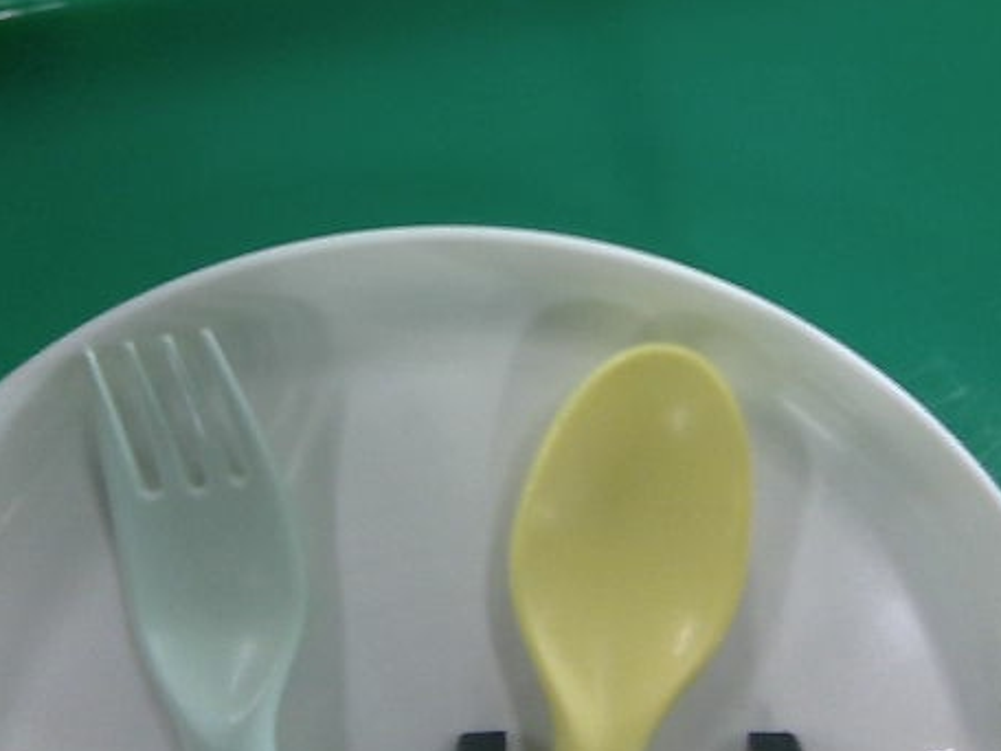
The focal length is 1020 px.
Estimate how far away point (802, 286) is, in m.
0.154
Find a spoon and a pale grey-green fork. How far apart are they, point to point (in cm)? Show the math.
Spoon: pixel (631, 534), depth ≈ 14.3 cm
Pale grey-green fork: pixel (196, 567), depth ≈ 14.4 cm
Offset in the image plane ≈ 6.1 cm
Depth offset = 14.4 - 14.3 = 0.1 cm
Straight-line distance = √(offset in the image plane² + depth offset²) = √(6.1² + 0.1²) = 6.1 cm
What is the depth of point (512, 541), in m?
0.143
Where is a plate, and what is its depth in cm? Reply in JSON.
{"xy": [405, 348], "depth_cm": 14.5}
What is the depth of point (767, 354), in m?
0.138
